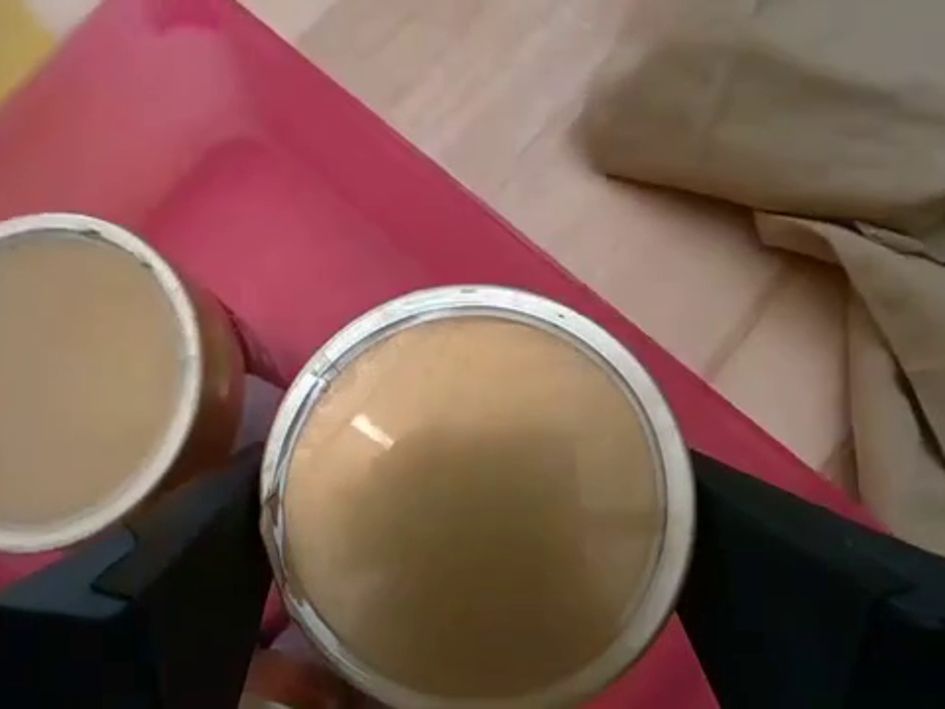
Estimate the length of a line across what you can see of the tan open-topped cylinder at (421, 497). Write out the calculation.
Physical size ≈ 5.5 cm
Endpoints: (264, 497), (692, 497)
Size in the image = 692 - 264 = 428 px
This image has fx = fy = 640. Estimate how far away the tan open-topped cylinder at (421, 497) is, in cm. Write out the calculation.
Depth = focal length · physical size / size in the image = 640 · 5.5 / 428 = 8.2 cm
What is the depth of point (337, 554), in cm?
8.3
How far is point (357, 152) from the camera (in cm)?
23.2
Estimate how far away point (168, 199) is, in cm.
23.4
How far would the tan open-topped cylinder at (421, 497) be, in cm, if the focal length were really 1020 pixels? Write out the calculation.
Depth = focal length · physical size / size in the image = 1020 · 5.5 / 428 = 13.1 cm
